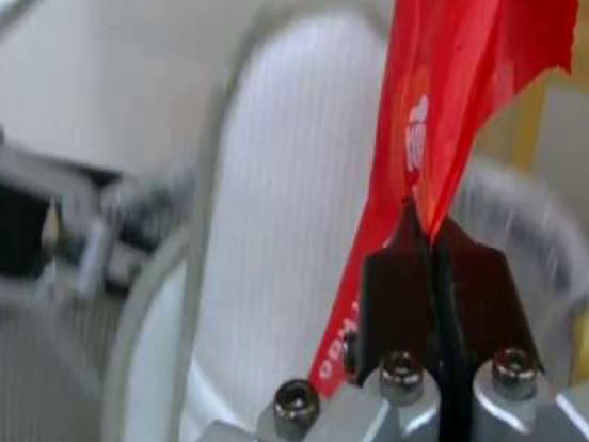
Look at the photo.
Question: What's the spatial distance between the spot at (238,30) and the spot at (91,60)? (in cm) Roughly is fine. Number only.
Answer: 27

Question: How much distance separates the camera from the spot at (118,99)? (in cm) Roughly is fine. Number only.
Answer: 95

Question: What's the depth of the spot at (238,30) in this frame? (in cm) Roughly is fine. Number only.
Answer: 85

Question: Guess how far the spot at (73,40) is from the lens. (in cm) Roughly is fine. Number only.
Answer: 94

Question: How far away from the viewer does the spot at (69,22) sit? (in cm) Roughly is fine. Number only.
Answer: 93

